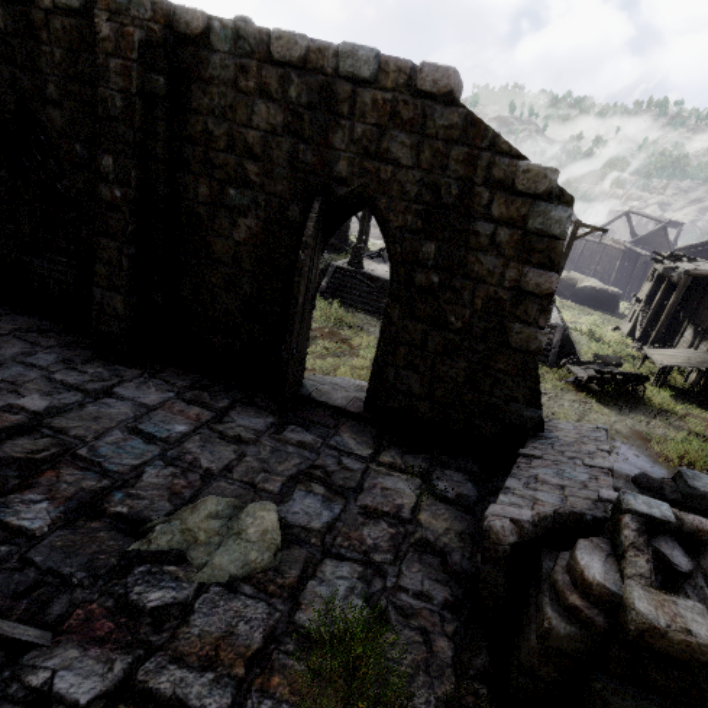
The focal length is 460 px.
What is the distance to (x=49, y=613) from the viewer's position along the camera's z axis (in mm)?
4426

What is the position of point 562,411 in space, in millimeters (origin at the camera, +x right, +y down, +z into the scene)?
(7643, 2160, 16233)

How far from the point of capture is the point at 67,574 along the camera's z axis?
191 inches

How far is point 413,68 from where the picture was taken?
23.9ft

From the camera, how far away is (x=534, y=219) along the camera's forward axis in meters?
7.24

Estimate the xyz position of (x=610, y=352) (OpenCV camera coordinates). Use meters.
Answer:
(14.54, 0.00, 25.26)

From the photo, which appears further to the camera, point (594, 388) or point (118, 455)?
point (594, 388)

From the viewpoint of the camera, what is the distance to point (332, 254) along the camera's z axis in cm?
3652

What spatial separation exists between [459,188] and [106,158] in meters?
6.10

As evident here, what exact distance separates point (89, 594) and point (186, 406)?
158 inches

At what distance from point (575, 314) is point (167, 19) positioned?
32.9 m

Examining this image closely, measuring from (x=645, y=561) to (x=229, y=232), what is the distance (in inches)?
323

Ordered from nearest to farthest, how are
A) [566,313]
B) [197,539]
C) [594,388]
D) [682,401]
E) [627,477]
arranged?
[197,539], [627,477], [594,388], [682,401], [566,313]

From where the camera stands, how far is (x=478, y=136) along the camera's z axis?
7241mm

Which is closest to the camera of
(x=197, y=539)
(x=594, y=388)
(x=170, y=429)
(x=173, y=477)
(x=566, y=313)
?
(x=197, y=539)

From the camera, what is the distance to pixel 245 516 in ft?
18.1

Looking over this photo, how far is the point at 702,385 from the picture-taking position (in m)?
21.2

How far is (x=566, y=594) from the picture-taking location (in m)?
3.85

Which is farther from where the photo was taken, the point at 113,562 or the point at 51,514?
the point at 51,514

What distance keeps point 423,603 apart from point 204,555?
261 centimetres

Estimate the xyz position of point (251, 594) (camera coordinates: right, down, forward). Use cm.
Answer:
(-111, 265, 494)

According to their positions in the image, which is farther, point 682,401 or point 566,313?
point 566,313

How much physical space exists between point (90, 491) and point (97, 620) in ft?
6.48
